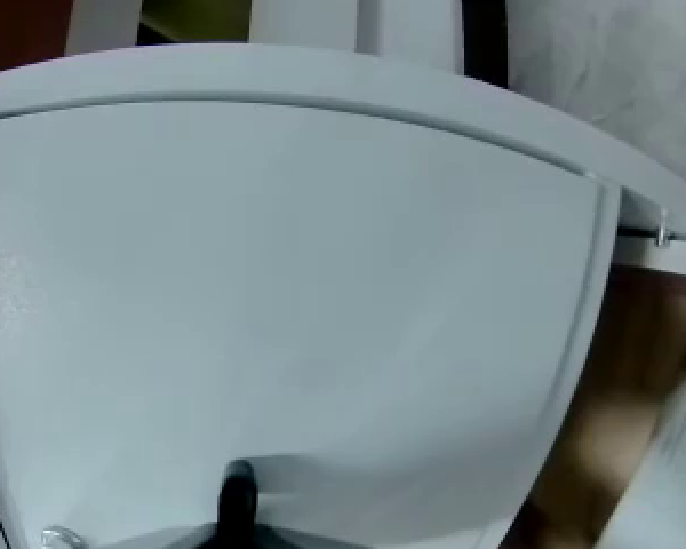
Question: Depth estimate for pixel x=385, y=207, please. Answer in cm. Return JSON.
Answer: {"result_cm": 8.3}

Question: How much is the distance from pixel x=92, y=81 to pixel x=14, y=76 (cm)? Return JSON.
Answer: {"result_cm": 2.6}

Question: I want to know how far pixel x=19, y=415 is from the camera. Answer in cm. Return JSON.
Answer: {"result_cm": 6.9}

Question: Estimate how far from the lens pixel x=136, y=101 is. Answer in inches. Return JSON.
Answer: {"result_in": 2.8}

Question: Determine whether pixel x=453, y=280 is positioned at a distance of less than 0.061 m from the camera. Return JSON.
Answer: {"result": false}

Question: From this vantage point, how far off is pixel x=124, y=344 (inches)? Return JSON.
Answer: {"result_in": 2.9}

